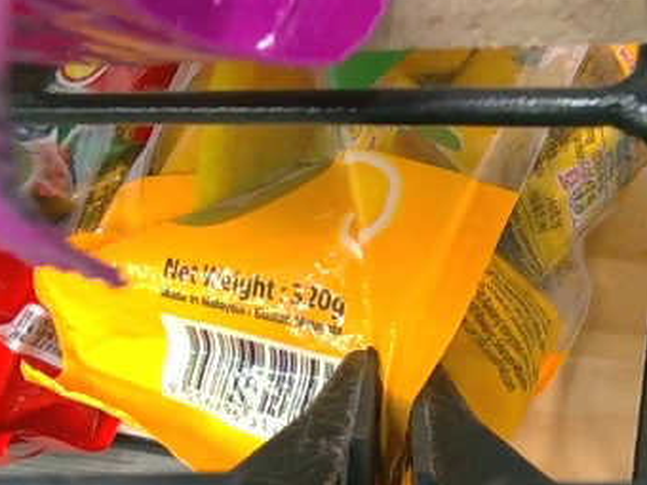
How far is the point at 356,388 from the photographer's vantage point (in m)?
0.120

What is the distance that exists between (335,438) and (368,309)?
0.044 metres

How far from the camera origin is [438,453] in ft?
0.303

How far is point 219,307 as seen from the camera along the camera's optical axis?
0.157m

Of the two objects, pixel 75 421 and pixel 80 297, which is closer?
pixel 80 297

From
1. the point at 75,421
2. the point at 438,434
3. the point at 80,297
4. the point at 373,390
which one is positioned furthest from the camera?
the point at 75,421

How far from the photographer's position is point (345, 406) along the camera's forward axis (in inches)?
4.39

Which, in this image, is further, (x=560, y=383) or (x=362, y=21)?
(x=560, y=383)

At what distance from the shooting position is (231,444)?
0.160 m

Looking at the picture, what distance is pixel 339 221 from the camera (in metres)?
0.147

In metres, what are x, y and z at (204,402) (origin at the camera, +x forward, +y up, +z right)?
(0.162, -0.035, -0.025)

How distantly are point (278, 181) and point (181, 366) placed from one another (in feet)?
0.149

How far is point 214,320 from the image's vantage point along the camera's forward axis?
0.520 ft

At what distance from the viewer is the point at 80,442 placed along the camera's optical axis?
0.224m

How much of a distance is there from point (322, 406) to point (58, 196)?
152mm

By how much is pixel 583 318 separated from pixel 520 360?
0.059 meters

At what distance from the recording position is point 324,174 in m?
0.152

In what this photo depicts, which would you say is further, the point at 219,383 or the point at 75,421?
the point at 75,421

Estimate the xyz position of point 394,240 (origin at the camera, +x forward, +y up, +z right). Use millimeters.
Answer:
(138, 0, 13)

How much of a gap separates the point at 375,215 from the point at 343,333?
0.92 inches

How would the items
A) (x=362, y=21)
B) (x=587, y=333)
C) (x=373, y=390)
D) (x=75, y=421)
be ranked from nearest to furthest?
(x=362, y=21) → (x=373, y=390) → (x=587, y=333) → (x=75, y=421)

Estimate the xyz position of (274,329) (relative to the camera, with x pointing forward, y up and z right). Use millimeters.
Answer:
(151, -18, -9)

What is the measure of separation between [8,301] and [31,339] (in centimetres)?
1.4
